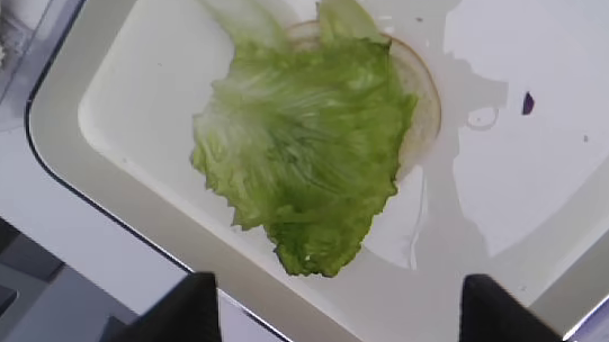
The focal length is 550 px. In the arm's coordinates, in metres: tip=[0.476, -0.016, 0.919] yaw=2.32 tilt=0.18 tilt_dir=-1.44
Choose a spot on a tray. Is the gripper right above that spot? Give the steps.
Tray: at (554, 200)
Spot straight below the gripper: (377, 172)
Gap right in the image ≈ 0.079 m
Gap up in the image ≈ -0.019 m
Image right, in the arm's axes = (cos(yaw), sin(yaw)) = (cos(2.32), sin(2.32)) = (-0.681, 0.732)
Image up, in the arm's axes = (-sin(yaw), cos(yaw)) = (-0.732, -0.681)
Move = gap right × image right + gap up × image up = 0.079 × (-0.681, 0.732) + (-0.019) × (-0.732, -0.681) = (-0.040, 0.071) m
Goal = tip + move = (0.476, -0.016) + (-0.040, 0.071) = (0.436, 0.055) m
Length of the move = √((-0.040)² + 0.071²) = 0.081 m
Lined up (within 0.02 m)? 0.081 ≥ 0.02, so no
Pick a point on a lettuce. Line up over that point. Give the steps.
Lettuce: at (298, 133)
Spot straight below the gripper: (377, 172)
Gap right in the image ≈ -0.032 m
Gap up in the image ≈ 0.017 m
Image right, in the arm's axes = (cos(yaw), sin(yaw)) = (cos(2.32), sin(2.32)) = (-0.681, 0.732)
Image up, in the arm's axes = (-sin(yaw), cos(yaw)) = (-0.732, -0.681)
Move = gap right × image right + gap up × image up = -0.032 × (-0.681, 0.732) + 0.017 × (-0.732, -0.681) = (0.009, -0.035) m
Goal = tip + move = (0.476, -0.016) + (0.009, -0.035) = (0.485, -0.051) m
Length of the move = √(0.009² + (-0.035)²) = 0.036 m
Lined up already (within 0.02 m)? 0.036 ≥ 0.02, so no
